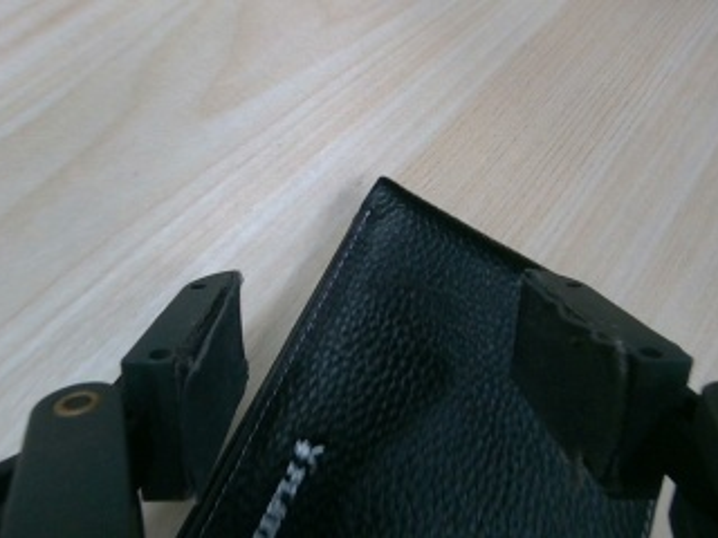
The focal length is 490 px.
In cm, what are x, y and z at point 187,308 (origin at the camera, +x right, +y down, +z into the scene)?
(-2.9, 0.7, 8.2)

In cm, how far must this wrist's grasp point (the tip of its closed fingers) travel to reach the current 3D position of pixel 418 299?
1.5

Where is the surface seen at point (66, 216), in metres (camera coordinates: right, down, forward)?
(-0.075, -0.013, 0.121)

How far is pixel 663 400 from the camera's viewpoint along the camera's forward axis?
2.65 inches

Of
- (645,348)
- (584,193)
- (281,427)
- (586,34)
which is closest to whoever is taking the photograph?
(645,348)

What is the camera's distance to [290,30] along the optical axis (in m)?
0.16

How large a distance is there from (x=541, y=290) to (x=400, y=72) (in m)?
0.10

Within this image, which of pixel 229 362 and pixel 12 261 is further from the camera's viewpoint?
pixel 12 261

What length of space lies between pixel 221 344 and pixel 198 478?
0.02 metres

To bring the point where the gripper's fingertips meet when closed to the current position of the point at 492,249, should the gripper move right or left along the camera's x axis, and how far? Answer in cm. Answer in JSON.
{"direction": "right", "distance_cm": 2.9}

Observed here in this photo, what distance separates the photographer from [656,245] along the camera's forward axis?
169 mm

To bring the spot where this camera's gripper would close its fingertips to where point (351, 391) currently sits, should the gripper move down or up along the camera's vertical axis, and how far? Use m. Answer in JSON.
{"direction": "down", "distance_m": 0.021}

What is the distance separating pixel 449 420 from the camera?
0.12m

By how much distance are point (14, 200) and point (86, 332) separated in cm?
3.9

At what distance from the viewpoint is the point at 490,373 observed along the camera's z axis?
12.4 cm

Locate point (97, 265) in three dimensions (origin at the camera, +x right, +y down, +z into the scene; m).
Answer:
(-0.066, -0.001, 0.119)

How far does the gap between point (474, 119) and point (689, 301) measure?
94mm

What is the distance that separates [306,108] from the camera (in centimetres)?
15.0

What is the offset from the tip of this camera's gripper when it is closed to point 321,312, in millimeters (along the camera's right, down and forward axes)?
(-14, 3, 6)

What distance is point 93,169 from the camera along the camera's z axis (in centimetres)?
12.7

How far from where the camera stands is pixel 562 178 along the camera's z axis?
0.17m

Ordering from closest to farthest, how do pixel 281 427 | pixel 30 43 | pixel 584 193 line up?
pixel 281 427
pixel 30 43
pixel 584 193

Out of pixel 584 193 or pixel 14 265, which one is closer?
pixel 14 265

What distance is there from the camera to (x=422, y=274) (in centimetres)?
12.8

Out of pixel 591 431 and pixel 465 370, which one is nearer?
pixel 591 431

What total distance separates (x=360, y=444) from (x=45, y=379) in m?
0.07
